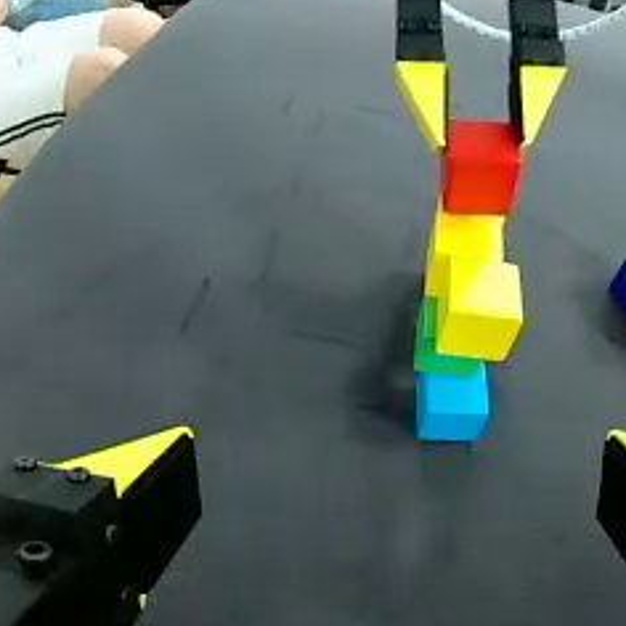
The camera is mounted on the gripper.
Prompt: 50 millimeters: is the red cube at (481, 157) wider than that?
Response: No

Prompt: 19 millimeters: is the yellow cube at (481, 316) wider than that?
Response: Yes

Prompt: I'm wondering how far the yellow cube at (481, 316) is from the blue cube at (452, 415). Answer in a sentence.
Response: They're about 61 millimeters apart.

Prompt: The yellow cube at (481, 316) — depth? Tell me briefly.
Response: About 217 millimeters.

